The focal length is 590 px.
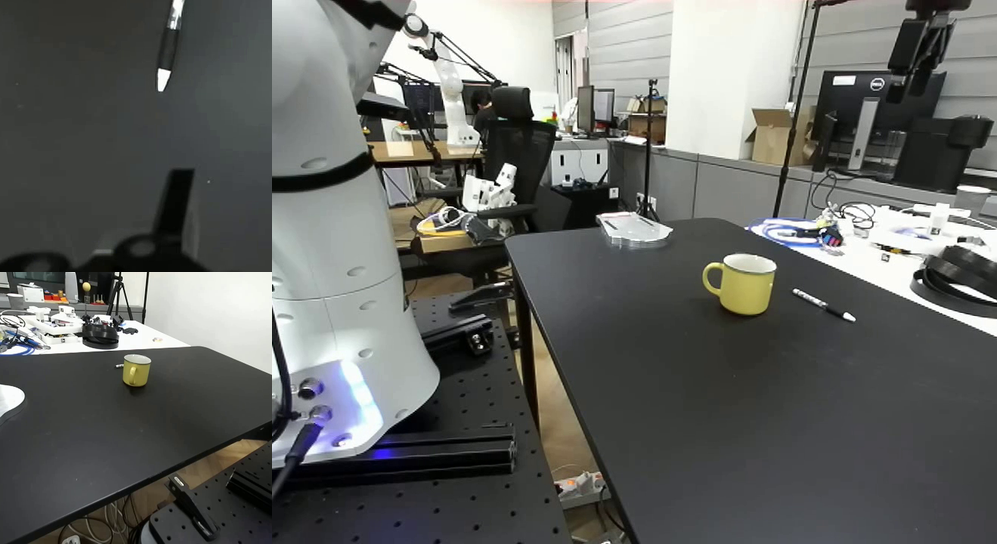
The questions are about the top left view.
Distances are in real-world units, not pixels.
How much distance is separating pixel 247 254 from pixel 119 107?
0.606 feet

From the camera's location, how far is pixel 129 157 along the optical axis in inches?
20.84

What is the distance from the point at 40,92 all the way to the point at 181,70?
0.119 m

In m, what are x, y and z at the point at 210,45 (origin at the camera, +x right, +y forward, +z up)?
(0.064, 0.501, 0.078)

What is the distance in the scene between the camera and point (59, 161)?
1.743 ft

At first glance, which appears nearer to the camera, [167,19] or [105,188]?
[167,19]

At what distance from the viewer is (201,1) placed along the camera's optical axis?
19.38 inches

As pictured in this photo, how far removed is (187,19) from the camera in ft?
1.629

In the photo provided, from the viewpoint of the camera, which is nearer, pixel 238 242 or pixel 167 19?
pixel 167 19

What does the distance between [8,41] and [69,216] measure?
0.160 meters

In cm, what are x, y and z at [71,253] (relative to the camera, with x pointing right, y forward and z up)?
(-5.5, 55.4, -10.5)

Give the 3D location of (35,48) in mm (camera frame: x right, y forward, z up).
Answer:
(-80, 506, 72)

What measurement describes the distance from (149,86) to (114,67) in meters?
0.033

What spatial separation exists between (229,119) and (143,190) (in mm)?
100

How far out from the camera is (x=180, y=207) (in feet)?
0.441

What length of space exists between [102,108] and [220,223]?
151 mm

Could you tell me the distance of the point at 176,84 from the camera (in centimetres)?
51.1

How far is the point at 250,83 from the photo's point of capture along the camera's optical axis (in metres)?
0.509

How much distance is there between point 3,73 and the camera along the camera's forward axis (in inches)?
20.15

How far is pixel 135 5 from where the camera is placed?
495mm
